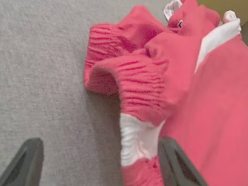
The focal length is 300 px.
What depth does the camera see the spot at pixel column 63, row 40 at? 8.8 inches
What depth does the camera see the spot at pixel column 41, row 11 at? 9.0 inches
What depth does the camera see the spot at pixel column 31, row 114 at? 6.3 inches
What depth does the camera see the spot at pixel column 68, row 170 at? 6.1 inches
What depth does the camera see the spot at pixel column 105, row 6 at? 11.5 inches
What depth does the camera see the spot at pixel column 91, row 9 at? 11.3 inches
Find the depth of the spot at pixel column 91, row 161. 6.6 inches
